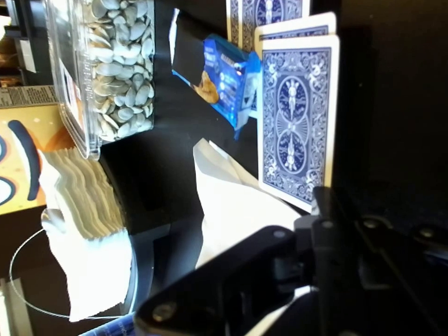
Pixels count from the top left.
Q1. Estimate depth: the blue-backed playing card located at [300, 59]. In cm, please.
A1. 17.3

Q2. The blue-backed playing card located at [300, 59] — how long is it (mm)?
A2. 92

